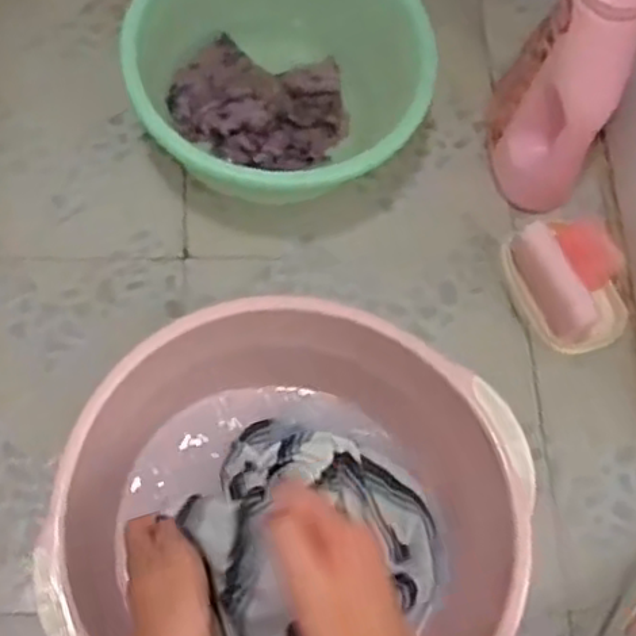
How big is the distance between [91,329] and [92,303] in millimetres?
27

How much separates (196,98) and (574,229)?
1.187 feet

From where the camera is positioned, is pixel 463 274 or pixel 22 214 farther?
pixel 463 274

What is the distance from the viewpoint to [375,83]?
31.31 inches

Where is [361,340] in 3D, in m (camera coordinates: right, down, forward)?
(0.030, 0.017, 0.621)

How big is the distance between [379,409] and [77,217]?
326mm

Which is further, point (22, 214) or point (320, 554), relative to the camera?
point (22, 214)

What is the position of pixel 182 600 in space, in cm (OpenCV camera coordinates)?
(-7.2, 14.8, 43.5)

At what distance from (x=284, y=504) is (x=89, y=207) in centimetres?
43.3

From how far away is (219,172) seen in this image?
704mm

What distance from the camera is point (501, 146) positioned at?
2.665 feet

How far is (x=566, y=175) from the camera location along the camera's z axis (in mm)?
773

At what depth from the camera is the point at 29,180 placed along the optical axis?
2.447 ft

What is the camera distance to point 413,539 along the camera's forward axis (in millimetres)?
655

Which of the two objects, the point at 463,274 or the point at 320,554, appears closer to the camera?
the point at 320,554

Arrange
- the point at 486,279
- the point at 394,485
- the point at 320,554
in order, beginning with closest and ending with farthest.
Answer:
1. the point at 320,554
2. the point at 394,485
3. the point at 486,279

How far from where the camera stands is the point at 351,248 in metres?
0.798

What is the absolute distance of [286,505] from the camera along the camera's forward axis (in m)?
0.428

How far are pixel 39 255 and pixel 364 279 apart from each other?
0.970 ft

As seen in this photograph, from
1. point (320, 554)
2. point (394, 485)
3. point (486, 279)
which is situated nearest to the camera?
point (320, 554)

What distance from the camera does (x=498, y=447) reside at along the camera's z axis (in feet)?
1.952

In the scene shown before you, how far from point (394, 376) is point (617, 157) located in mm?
357

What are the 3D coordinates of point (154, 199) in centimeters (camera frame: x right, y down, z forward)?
(-15.5, -11.1, 78.3)
